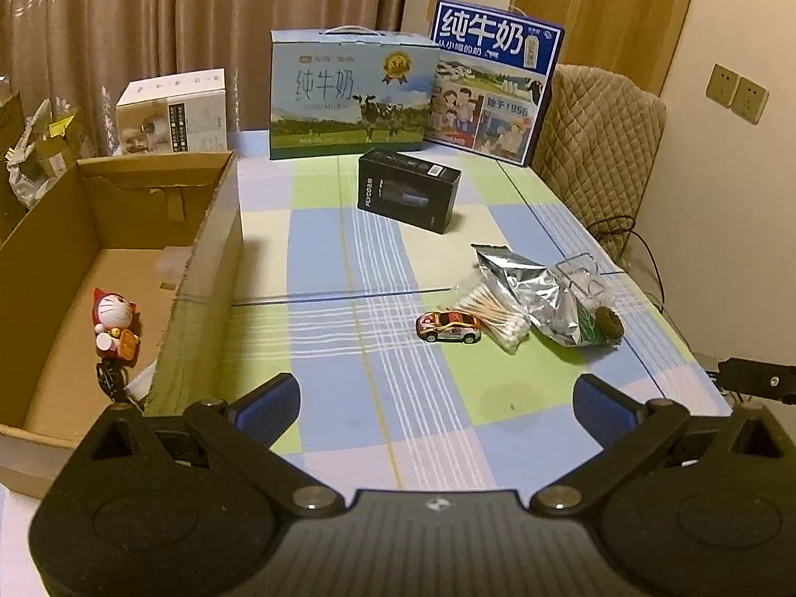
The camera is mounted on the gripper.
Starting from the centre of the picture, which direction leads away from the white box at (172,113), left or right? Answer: right
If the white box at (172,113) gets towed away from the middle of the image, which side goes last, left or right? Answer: right
